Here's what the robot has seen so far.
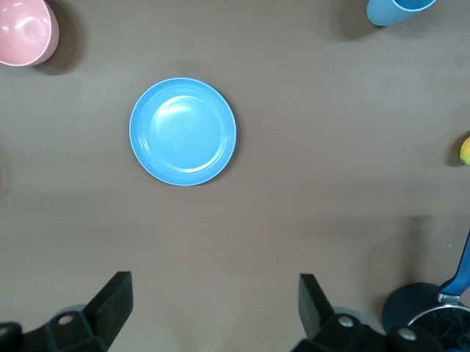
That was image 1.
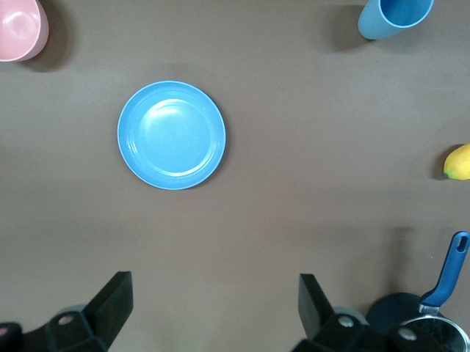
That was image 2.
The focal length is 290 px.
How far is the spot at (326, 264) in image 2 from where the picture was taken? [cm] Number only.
58.9
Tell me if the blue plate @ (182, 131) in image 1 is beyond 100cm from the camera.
No.
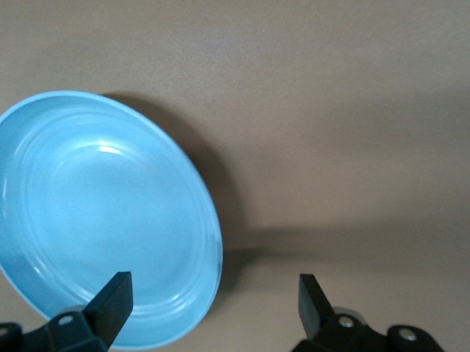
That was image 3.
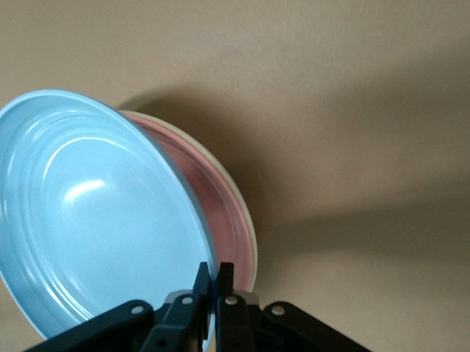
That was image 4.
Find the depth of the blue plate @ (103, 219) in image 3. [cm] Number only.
21.8
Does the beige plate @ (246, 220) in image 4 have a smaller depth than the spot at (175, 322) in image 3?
Yes.
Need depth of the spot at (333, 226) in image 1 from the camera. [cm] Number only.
57.4
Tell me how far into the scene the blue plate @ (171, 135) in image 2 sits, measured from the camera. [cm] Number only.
54.1
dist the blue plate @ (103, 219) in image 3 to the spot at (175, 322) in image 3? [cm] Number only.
9.5
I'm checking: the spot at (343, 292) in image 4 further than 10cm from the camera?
Yes.
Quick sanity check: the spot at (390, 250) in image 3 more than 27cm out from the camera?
No.
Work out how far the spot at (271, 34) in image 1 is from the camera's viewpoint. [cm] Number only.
51.2
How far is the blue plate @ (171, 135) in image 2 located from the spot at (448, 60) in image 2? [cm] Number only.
53.0
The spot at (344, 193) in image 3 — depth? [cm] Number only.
17.5
